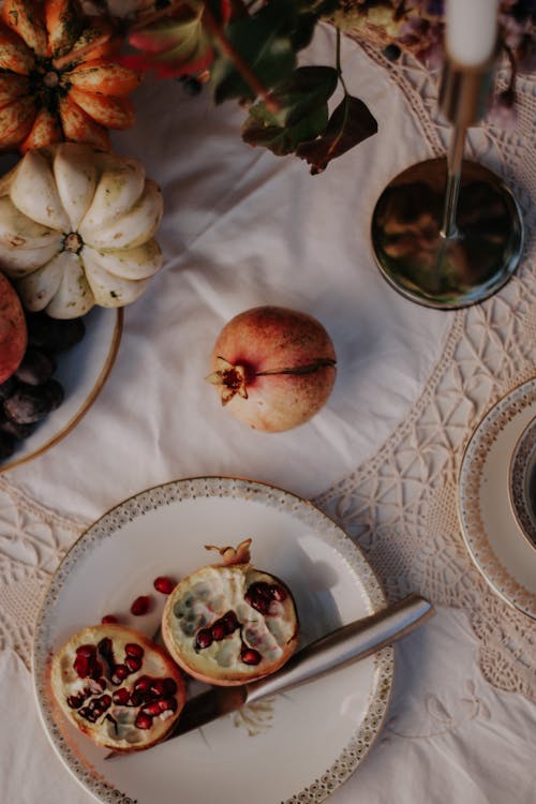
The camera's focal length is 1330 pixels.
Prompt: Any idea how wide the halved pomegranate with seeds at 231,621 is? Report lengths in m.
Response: 0.076 m

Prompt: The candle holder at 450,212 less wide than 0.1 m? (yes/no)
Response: Yes

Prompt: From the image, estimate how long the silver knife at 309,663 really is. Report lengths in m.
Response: 0.205 m or so.

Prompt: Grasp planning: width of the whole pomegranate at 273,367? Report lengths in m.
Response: That'd be about 0.071 m.

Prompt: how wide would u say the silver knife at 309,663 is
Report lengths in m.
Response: 0.018 m, roughly.

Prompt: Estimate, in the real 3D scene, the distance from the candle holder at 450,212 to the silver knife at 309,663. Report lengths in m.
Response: About 0.267 m, straight-line.

